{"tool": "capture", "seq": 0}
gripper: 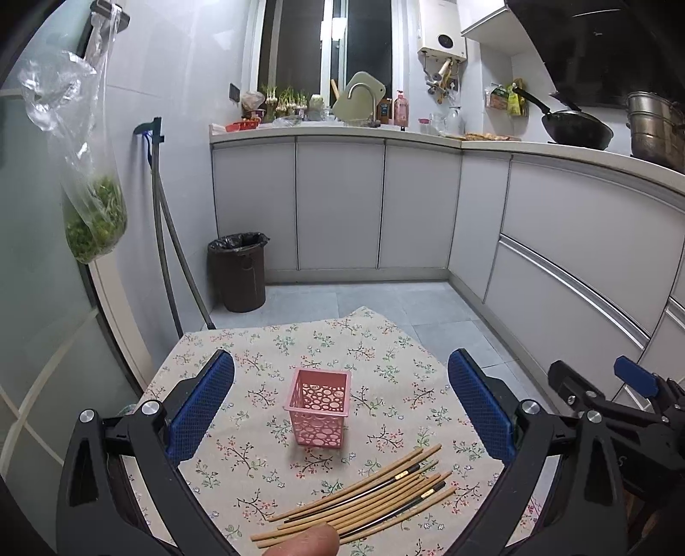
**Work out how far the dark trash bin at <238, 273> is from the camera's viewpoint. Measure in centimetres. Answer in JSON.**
{"estimate_cm": 102.2}

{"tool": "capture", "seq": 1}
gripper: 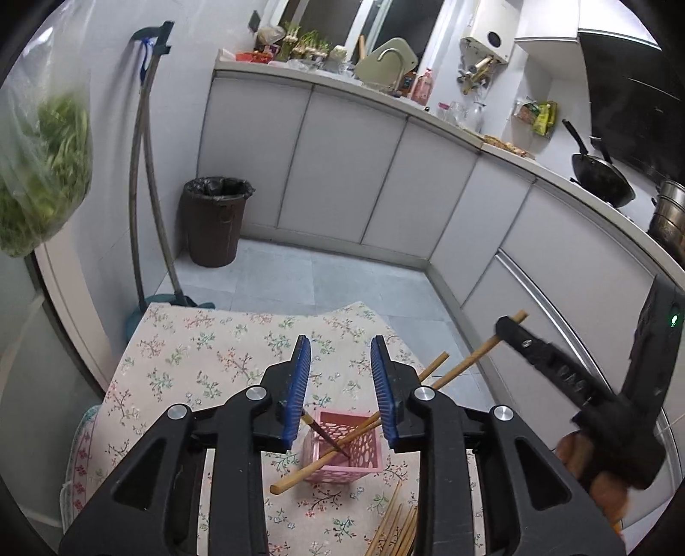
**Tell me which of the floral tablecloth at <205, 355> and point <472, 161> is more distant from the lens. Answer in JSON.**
{"estimate": "point <472, 161>"}

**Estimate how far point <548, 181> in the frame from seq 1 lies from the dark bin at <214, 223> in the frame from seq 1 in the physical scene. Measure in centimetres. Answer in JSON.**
{"estimate_cm": 117.6}

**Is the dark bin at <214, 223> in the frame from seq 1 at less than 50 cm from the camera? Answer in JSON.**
{"estimate": false}

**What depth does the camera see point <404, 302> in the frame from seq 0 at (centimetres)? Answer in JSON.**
{"estimate_cm": 122.7}

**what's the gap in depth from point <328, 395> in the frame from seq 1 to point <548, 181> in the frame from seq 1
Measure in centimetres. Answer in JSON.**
{"estimate_cm": 26.5}

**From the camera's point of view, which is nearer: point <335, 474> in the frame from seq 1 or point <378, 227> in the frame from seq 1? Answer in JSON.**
{"estimate": "point <335, 474> in the frame from seq 1"}

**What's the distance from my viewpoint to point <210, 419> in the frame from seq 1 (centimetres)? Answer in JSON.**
{"estimate_cm": 6.8}

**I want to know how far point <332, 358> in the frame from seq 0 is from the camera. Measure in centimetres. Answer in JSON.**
{"estimate_cm": 50.1}

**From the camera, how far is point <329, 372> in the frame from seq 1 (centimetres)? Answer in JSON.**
{"estimate_cm": 42.7}

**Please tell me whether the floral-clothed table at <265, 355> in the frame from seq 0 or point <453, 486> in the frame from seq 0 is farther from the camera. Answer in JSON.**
{"estimate": "floral-clothed table at <265, 355> in the frame from seq 0"}

